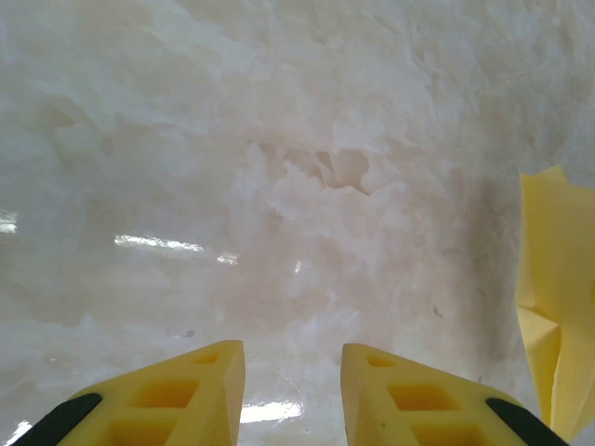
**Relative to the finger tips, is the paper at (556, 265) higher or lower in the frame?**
The paper at (556, 265) is higher in the frame.

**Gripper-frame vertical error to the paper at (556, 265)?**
Move the gripper 4.5 cm down.

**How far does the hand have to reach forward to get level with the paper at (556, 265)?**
Looks like 11.7 cm.

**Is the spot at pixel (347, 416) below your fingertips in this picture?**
Yes.

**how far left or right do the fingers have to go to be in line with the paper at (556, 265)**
My estimate is 15.8 cm to the right.

